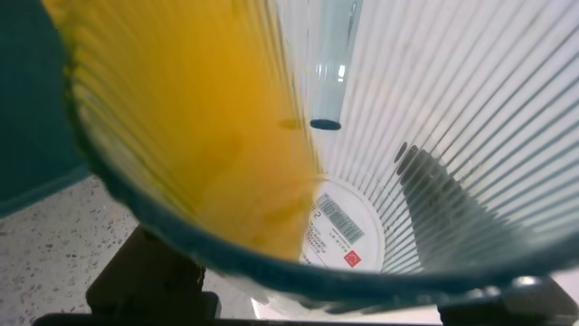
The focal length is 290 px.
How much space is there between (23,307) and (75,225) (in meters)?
0.051

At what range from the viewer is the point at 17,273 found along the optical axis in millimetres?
165

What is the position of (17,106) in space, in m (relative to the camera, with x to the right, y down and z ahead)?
(-0.111, -0.025, 0.119)

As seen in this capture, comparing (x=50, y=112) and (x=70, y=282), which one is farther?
(x=70, y=282)

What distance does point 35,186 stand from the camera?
0.097 metres

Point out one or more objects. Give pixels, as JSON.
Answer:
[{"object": "cup", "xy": [434, 136]}]

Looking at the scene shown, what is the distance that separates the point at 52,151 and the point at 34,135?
0.012 meters

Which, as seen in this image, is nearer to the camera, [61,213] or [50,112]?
[50,112]

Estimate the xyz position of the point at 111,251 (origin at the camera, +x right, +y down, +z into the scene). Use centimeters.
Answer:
(-13.5, 6.5, 22.3)

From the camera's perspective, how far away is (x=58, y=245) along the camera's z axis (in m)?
0.185

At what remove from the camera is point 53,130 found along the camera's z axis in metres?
0.114

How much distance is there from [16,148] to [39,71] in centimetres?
4.6

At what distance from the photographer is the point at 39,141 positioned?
10.8cm

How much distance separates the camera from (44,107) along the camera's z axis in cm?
12.1

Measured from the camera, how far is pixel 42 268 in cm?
17.7

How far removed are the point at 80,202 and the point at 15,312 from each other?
68 millimetres

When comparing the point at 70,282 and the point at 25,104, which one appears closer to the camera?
the point at 25,104

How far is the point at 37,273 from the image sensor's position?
0.575 ft
